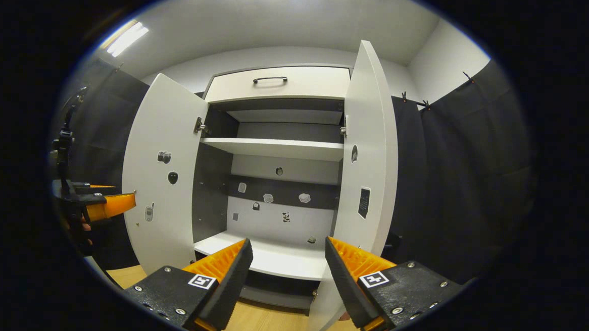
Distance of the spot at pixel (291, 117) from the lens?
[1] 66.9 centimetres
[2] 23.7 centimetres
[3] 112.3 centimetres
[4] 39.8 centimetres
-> [1]
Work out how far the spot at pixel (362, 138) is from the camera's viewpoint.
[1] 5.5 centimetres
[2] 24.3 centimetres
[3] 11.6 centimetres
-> [2]
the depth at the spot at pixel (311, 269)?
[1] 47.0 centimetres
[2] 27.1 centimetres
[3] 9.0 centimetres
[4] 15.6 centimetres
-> [1]
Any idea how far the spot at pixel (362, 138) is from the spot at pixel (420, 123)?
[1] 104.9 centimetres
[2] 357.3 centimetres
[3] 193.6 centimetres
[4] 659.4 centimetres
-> [1]
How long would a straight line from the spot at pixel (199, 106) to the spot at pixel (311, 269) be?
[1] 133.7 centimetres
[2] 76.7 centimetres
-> [2]
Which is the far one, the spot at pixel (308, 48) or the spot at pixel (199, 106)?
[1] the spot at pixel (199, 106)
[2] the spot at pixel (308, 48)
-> [2]
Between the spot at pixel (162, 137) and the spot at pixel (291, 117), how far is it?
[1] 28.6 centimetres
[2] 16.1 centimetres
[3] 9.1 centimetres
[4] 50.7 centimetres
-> [4]
